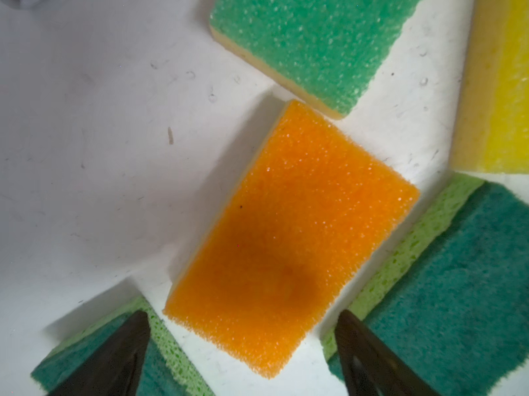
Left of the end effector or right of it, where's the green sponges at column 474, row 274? Looks like right.
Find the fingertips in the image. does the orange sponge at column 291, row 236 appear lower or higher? The orange sponge at column 291, row 236 is higher in the image.
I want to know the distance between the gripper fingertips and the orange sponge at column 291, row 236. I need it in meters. Something like 0.04 meters.
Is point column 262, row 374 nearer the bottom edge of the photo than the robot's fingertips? Yes.
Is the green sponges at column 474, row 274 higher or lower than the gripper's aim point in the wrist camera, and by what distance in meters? Roughly 0.01 meters up.
